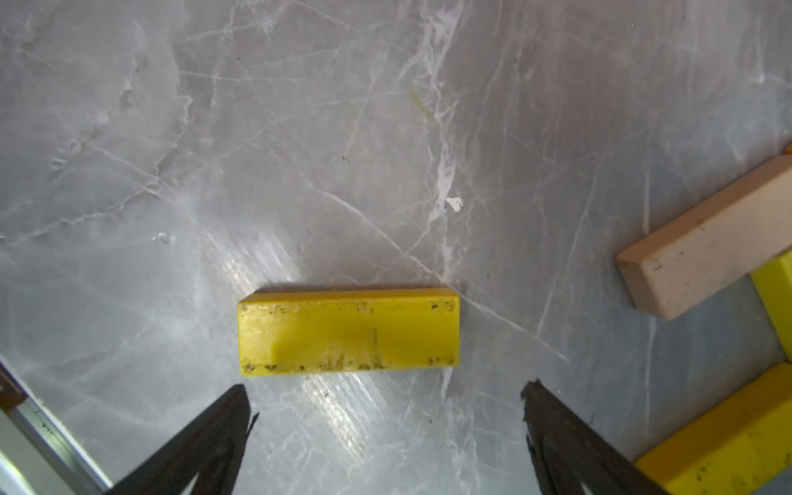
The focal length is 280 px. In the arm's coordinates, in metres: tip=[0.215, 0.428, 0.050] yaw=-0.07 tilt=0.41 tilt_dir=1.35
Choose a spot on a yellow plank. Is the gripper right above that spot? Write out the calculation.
Yellow plank: at (347, 332)
Where the gripper would land: (386, 370)
Offset right in the picture ≈ -0.016 m
Offset up in the picture ≈ 0.015 m
Picture right, in the arm's axes = (cos(yaw), sin(yaw)) = (cos(-0.07), sin(-0.07)) = (0.998, -0.070)
Picture up, in the arm's axes = (-sin(yaw), cos(yaw)) = (0.070, 0.998)
Move = offset right * picture right + offset up * picture up = -0.016 * (0.998, -0.070) + 0.015 * (0.070, 0.998) = (-0.015, 0.016) m
New position = tip + move = (0.215, 0.428) + (-0.015, 0.016) = (0.200, 0.444) m
Distance to move = sqrt((-0.015)^2 + 0.016^2) = 0.022 m
Lined up (within 0.02 m)? 0.022 >= 0.02, so no
